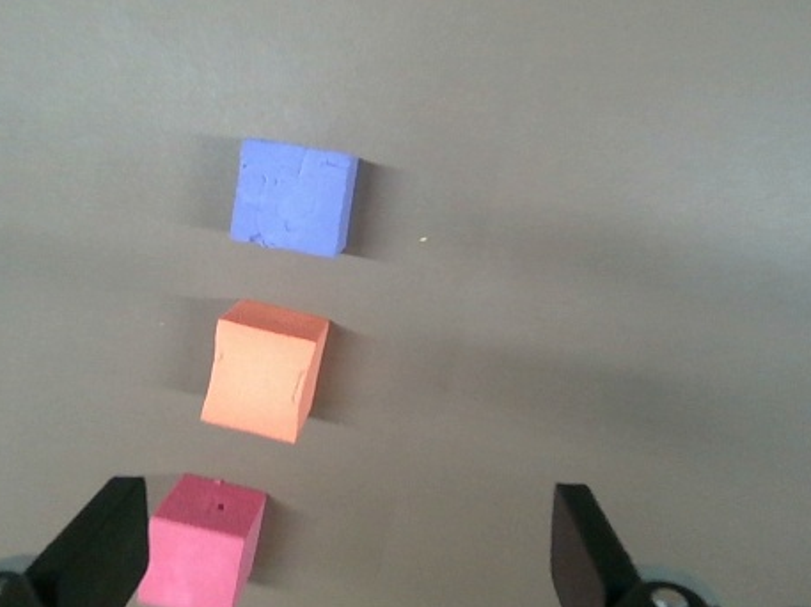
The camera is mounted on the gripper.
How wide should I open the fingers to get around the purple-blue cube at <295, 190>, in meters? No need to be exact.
about 0.06 m
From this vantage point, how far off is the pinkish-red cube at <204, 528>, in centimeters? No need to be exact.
about 42 cm
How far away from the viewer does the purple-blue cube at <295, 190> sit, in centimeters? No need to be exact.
about 39 cm
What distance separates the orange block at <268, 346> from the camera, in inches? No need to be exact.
about 15 in
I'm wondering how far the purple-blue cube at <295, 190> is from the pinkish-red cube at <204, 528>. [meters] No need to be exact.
about 0.22 m
